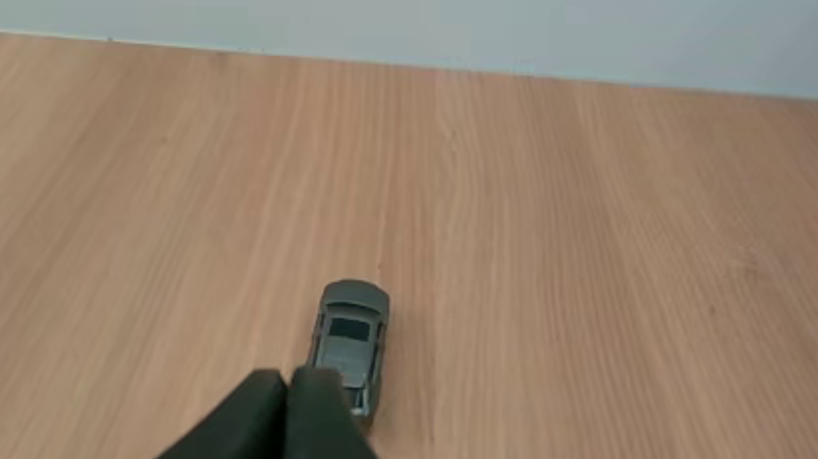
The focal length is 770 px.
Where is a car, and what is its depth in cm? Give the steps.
Location: (350, 326)
Opposite edges: (312, 347), (381, 356)
Span in pixels = √((381 - 312)² + (356 - 347)²) = 70 px
True span ≈ 2.4 cm
Distance = focal length × true span / span in pixels = 770 × 2.4 / 70 = 26.4 cm
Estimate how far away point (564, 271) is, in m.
0.331
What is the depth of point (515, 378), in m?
0.282
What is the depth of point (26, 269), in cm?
31.0
